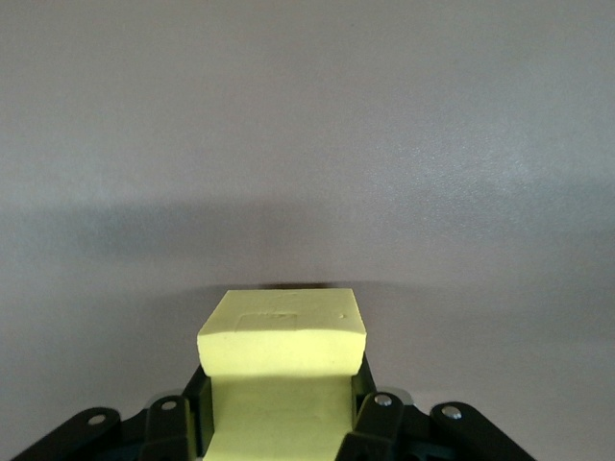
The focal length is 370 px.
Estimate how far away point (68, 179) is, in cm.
20.6
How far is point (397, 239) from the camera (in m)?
0.207
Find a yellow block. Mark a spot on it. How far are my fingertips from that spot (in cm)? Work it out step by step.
Where the fingertips would meet: pixel (285, 367), depth ≈ 16.4 cm
Yellow block: pixel (281, 351), depth ≈ 13.0 cm
Forward = object depth − fingertip depth = 13.0 − 16.4 = -3.4 cm
Right of the fingertips ≈ 0.1 cm
Down from the fingertips ≈ -1.8 cm
Distance = √(forward² + right² + down²) = √((-3.4)² + 0.1² + (-1.8)²) = 3.8 cm
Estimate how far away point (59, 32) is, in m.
0.200
